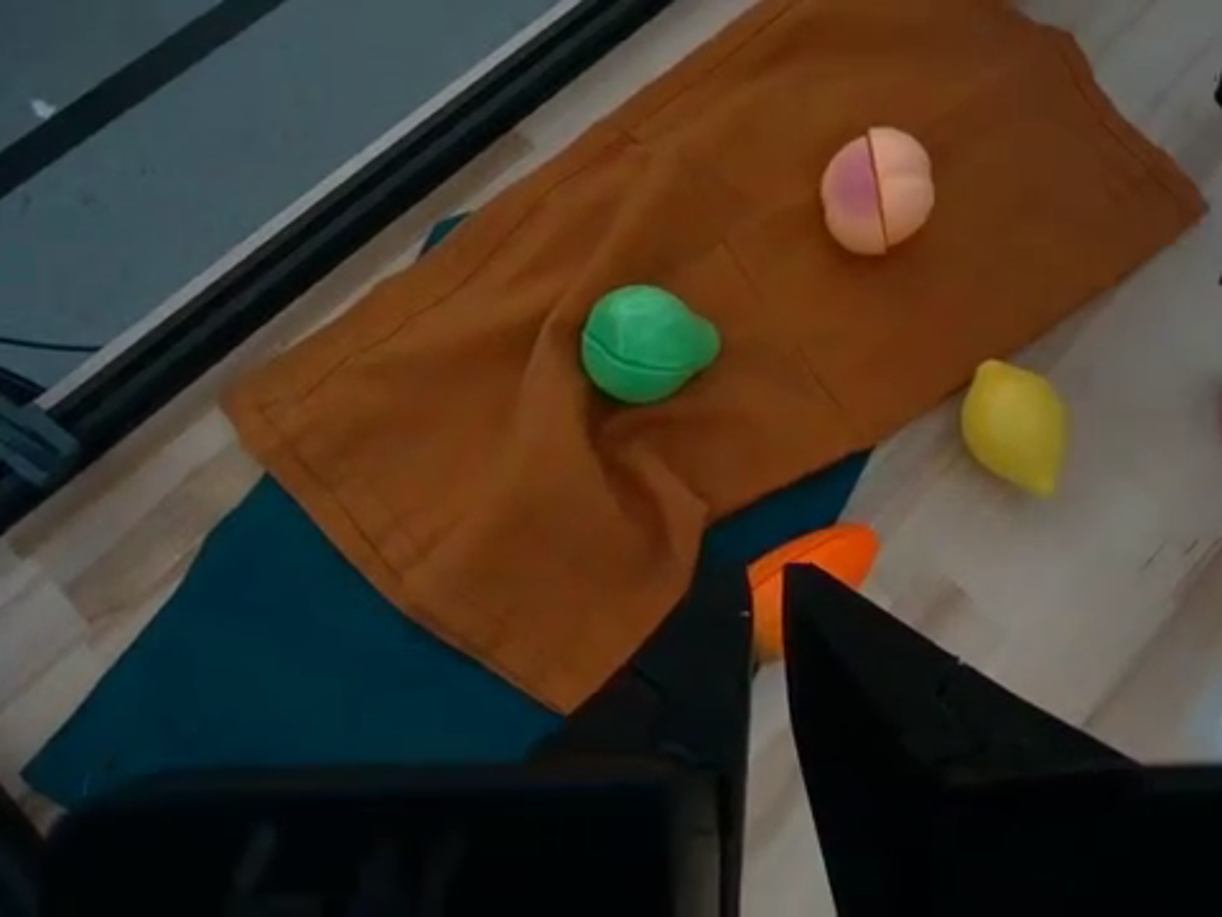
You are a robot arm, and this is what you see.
### the lemon at pixel (1011, 416) how wide
[A] 7.6 cm [B] 12.2 cm [C] 4.7 cm
[C] 4.7 cm

### Planning a pinch grasp: is the green fruit at pixel (650, 342) narrower than the 10 cm finger gap?
[A] Yes [B] No
[A] Yes

### what is distance between the orange cloth at pixel (515, 497) and the green fruit at pixel (650, 342)
[A] 8.5 cm [B] 5.0 cm
[A] 8.5 cm

